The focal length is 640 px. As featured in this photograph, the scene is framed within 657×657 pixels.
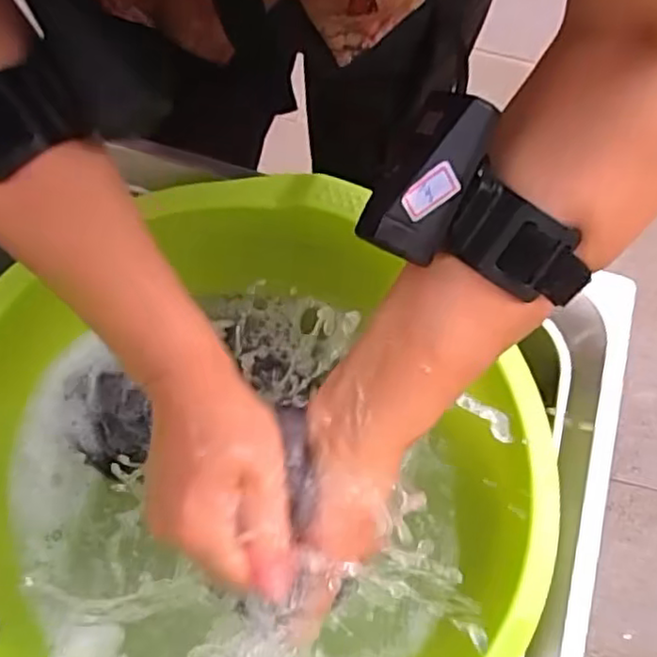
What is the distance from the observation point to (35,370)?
1.533 feet

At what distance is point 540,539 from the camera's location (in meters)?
0.400

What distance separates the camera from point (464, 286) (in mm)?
298

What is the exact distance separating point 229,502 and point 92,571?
21.6 centimetres

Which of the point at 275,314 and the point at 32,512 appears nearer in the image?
the point at 32,512

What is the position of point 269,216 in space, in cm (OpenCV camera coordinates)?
(-4.2, -7.5, 45.9)

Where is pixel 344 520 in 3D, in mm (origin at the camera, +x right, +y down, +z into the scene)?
(8, 98, 313)

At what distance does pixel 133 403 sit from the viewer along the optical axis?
501mm

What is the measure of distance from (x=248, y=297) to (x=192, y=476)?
0.896ft

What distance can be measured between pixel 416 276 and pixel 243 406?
0.350 feet

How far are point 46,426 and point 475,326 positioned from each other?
34.1 cm

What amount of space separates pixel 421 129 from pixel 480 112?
2.5 cm

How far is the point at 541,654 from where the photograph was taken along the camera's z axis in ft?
1.276

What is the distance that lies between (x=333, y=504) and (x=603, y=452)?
8.51 inches

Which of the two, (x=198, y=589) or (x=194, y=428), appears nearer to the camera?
(x=194, y=428)

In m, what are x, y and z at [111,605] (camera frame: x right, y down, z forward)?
(-0.122, 0.156, 0.337)

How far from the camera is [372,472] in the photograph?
0.318m

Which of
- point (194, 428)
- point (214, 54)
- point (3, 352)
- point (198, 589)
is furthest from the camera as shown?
point (214, 54)

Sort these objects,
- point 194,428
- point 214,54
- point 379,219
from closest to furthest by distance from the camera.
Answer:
point 379,219
point 194,428
point 214,54

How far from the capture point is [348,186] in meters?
0.459

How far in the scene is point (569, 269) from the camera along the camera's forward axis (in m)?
0.297

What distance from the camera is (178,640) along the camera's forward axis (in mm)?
433

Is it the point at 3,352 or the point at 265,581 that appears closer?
the point at 265,581
